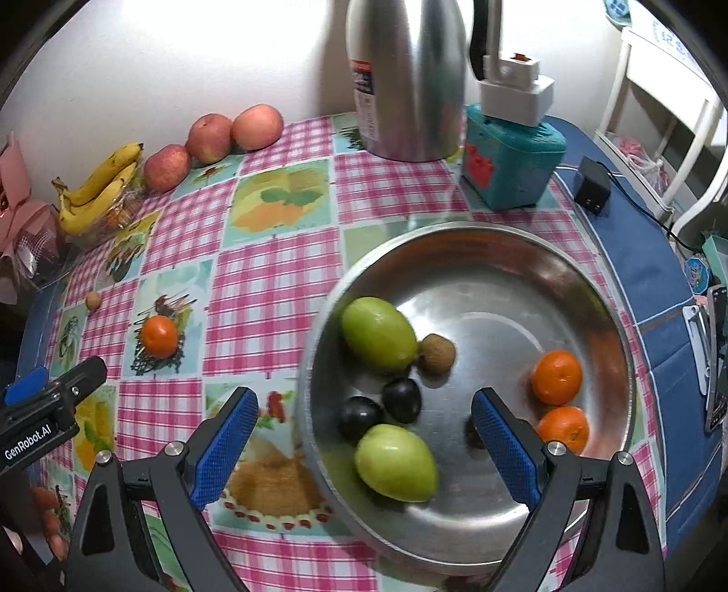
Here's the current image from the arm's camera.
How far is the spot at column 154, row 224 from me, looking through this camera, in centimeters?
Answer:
about 28.8 centimeters
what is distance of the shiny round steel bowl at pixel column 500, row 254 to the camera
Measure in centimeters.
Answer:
about 19.3 centimeters
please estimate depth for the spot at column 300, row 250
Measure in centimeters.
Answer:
about 23.6 centimeters
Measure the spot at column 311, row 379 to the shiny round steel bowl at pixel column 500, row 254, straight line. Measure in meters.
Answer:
about 0.163 meters
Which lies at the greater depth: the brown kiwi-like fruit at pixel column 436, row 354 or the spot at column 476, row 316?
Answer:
the spot at column 476, row 316
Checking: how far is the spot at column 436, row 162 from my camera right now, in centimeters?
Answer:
about 27.5 centimeters
